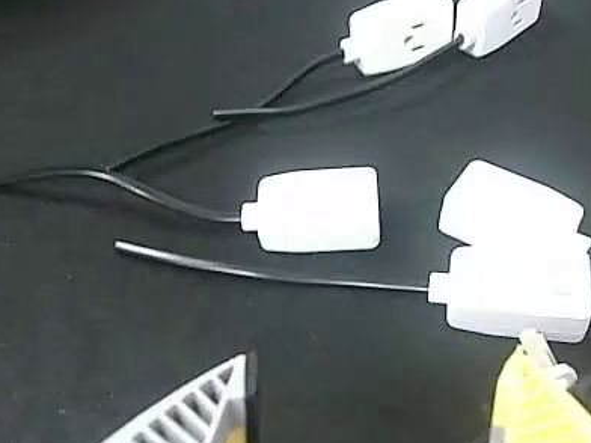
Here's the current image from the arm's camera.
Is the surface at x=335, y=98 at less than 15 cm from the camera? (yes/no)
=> no
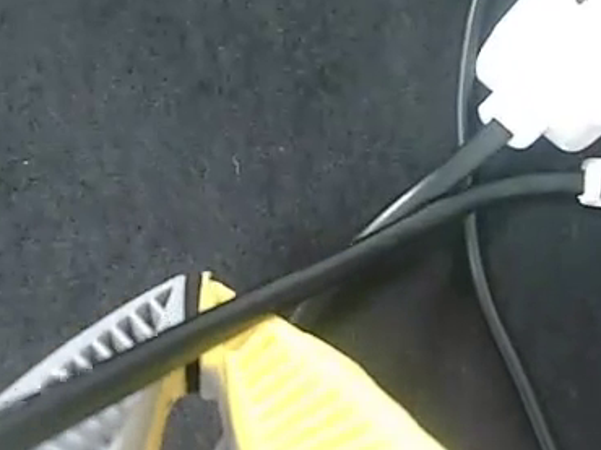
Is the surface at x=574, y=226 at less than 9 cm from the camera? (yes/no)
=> no
